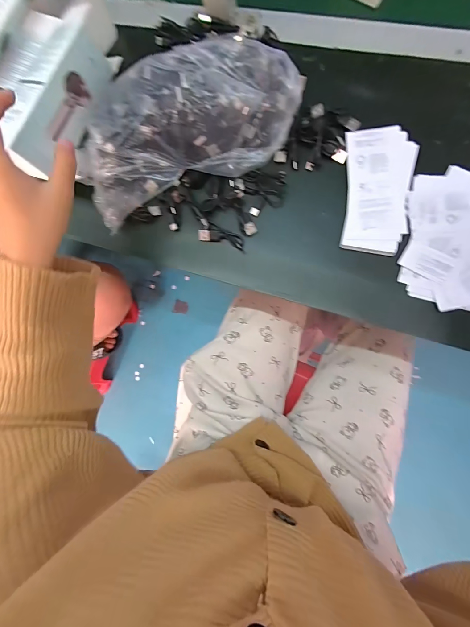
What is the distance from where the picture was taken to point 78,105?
14.11 inches

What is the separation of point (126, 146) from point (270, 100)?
158 millimetres

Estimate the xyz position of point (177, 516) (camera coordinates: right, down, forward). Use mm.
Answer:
(-46, 162, 239)

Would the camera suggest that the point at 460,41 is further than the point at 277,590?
Yes

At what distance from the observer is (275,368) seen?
49.2cm

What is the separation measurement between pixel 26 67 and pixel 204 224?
11.15 inches

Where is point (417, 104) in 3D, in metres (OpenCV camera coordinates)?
(0.206, -0.236, 0.337)

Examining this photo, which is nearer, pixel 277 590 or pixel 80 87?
pixel 277 590

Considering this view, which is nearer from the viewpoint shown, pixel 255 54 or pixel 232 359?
pixel 255 54

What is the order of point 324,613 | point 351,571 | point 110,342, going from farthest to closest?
point 110,342
point 351,571
point 324,613

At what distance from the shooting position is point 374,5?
1.181 ft

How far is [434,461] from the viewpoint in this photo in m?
0.924

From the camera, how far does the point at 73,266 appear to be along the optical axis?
313 millimetres

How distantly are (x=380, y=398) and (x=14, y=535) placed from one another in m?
0.464

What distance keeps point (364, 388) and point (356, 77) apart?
422 mm

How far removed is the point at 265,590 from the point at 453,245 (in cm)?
35.3

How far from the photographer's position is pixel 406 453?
100.2 centimetres

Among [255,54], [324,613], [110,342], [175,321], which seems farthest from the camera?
[175,321]

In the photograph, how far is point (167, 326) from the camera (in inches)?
46.29

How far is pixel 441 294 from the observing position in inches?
12.33

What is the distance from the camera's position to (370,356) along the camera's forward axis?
49.3cm

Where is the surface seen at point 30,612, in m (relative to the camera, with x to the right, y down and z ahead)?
(-0.107, 0.156, 0.156)

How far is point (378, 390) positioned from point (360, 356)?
2.34 inches
